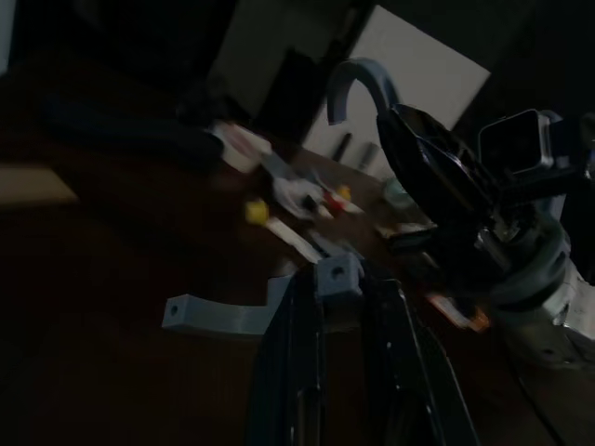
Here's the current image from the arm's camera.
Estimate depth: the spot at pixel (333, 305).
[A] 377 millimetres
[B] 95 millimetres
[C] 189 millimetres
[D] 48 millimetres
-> [B]
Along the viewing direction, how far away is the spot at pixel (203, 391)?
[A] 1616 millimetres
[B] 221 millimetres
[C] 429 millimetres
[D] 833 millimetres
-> [B]
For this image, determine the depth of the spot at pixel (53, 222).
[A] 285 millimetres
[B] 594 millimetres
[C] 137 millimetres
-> [A]
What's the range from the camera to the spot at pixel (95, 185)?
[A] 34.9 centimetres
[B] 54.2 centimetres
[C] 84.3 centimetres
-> [A]
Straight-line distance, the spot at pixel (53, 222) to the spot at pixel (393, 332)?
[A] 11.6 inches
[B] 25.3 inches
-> [A]
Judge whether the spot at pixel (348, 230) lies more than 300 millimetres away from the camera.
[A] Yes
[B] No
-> [A]
